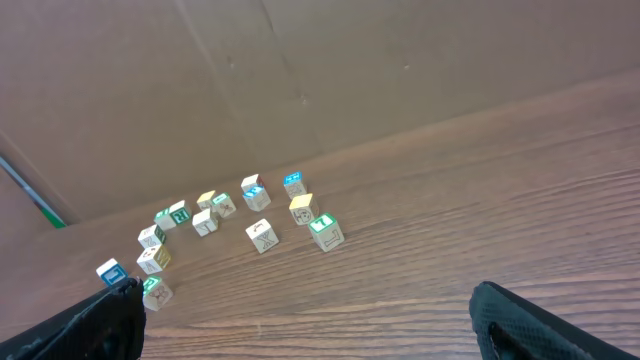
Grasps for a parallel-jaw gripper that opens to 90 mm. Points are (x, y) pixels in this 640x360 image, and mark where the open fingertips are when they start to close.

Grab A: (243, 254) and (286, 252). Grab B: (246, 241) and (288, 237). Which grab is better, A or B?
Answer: B

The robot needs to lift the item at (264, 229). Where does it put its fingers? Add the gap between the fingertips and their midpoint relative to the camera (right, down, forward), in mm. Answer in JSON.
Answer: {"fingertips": [[248, 251], [281, 230]], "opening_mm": 52, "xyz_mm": [-71, 86, 450]}

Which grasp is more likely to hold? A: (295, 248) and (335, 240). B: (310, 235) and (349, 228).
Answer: B

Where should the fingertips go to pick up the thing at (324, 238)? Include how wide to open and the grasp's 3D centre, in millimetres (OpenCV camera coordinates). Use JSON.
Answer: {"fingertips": [[311, 244], [345, 229]], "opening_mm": 46, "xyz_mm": [14, 72, 404]}

